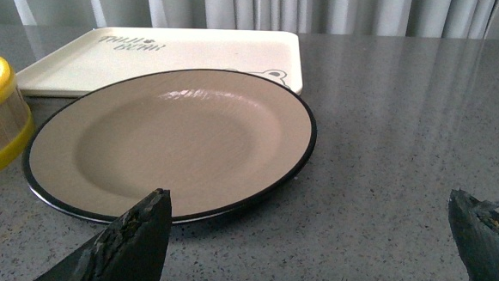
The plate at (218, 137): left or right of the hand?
I'd say left.
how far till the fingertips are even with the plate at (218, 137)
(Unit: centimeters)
20 centimeters more.
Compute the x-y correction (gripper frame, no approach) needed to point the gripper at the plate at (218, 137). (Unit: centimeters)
You'd move 6 centimeters left and 11 centimeters down.
